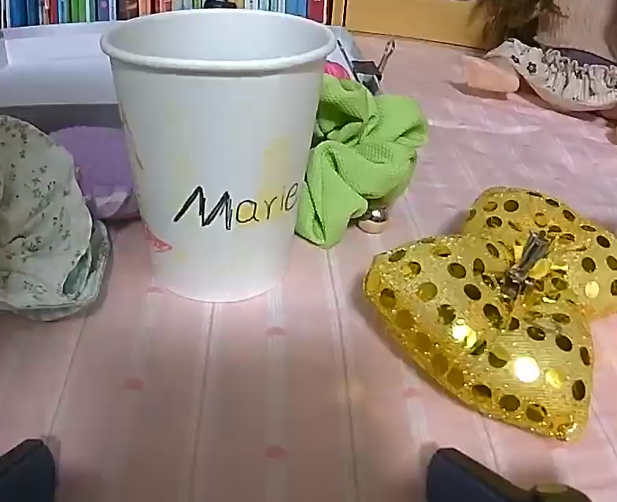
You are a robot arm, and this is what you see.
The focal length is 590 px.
please estimate depth for the lime green cloth @ (363, 158)
[A] 15.5cm
[B] 23.2cm
B
Report the depth value at the doll @ (583, 8).
[A] 21.8cm
[B] 44.1cm
[C] 10.7cm
B
I want to know how far the gold sequin bow @ (504, 299) is from the camera.
[A] 3.7cm
[B] 8.1cm
[C] 17.5cm
C
how far behind the purple cloth @ (95, 165), depth-wise, is the grey box @ (1, 79)?
[A] 19.2cm
[B] 40.3cm
[C] 9.1cm
A
